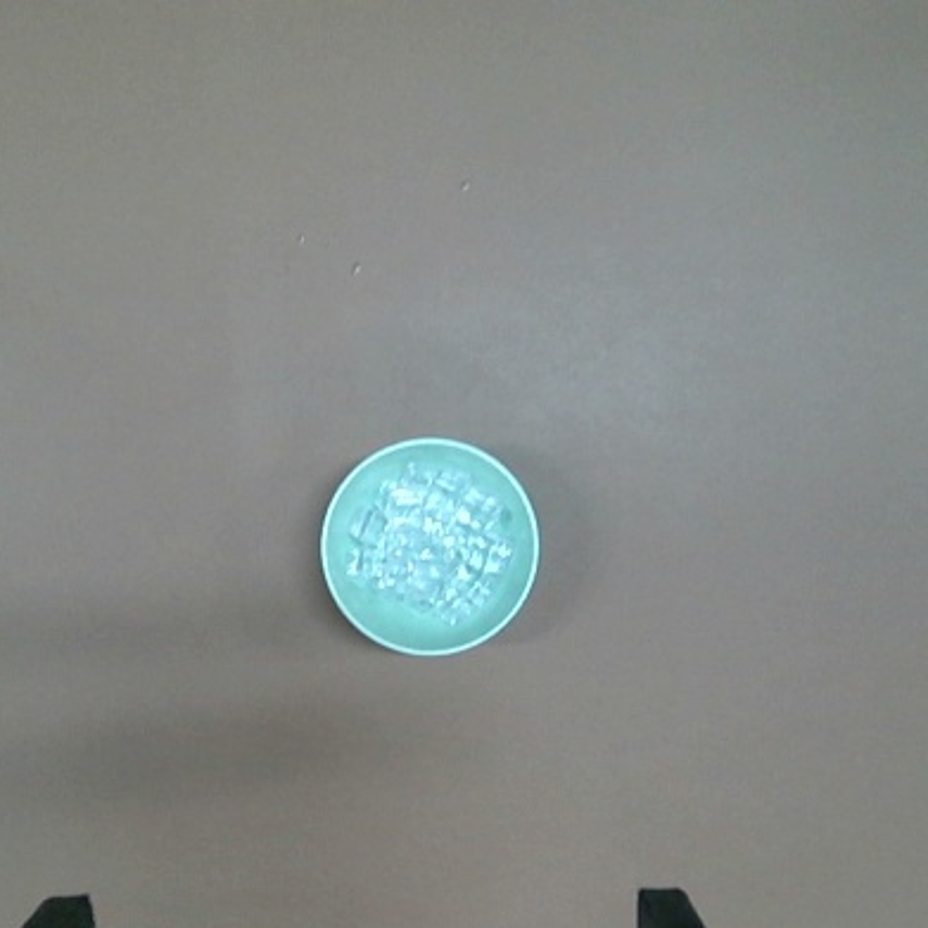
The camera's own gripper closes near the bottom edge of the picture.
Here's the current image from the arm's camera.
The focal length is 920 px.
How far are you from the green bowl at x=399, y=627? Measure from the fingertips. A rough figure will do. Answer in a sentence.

The gap from the gripper tips to the green bowl at x=399, y=627 is around 44 centimeters.

